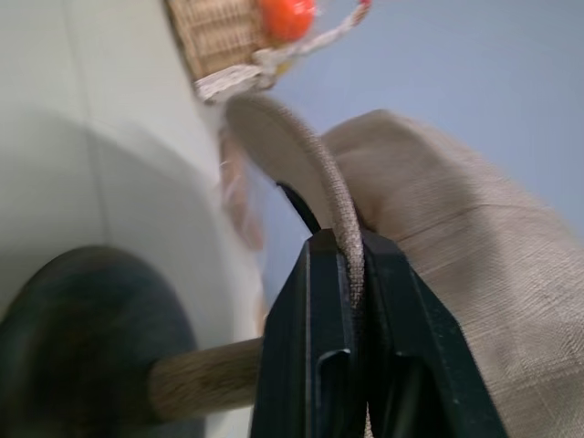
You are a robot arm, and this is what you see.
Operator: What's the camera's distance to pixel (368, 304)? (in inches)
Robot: Estimated at 2.8 in.
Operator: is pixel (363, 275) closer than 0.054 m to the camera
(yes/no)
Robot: no
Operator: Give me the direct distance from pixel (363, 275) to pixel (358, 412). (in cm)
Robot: About 2.5 cm.
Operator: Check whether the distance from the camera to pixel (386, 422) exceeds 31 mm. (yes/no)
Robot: yes
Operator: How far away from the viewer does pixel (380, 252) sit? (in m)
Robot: Roughly 0.073 m.
